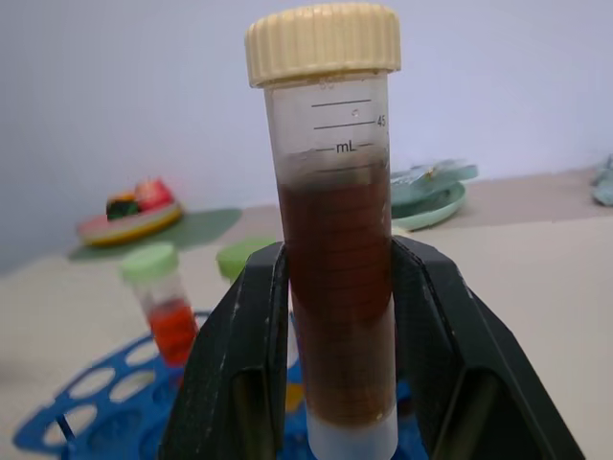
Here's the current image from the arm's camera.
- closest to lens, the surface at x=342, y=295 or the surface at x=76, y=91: The surface at x=342, y=295
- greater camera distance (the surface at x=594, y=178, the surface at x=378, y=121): The surface at x=594, y=178
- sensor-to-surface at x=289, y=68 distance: 75 mm
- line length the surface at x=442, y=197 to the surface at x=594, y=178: 199 mm
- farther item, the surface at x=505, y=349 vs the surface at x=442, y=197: The surface at x=442, y=197
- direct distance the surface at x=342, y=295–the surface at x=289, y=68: 51 mm
